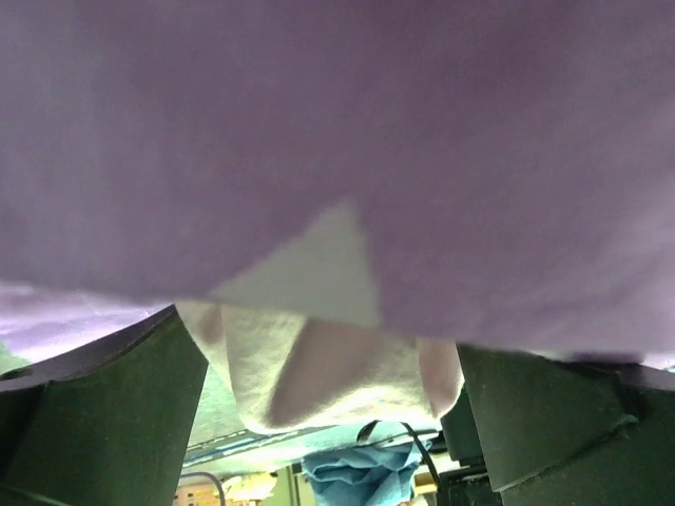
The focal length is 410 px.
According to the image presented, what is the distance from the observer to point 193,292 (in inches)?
3.87

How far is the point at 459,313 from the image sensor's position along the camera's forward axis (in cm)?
9.1

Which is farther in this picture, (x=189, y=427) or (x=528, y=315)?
(x=189, y=427)

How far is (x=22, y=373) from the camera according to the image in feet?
0.253

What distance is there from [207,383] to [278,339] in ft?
0.570

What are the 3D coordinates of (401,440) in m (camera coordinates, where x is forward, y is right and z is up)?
(0.781, 0.122, -0.354)

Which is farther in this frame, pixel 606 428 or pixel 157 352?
pixel 157 352

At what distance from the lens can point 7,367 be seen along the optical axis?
0.173 m

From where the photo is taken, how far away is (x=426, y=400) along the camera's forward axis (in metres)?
0.120

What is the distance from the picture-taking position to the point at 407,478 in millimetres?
815

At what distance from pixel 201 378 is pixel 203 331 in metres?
0.032

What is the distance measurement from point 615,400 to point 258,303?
0.071 metres

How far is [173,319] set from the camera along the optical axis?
4.43 inches

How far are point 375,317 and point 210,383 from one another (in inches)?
7.63

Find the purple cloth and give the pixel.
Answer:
(369, 127)

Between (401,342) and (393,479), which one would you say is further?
(393,479)

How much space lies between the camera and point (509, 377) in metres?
0.101

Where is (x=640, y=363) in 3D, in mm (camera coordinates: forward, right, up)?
(84, 62, -22)
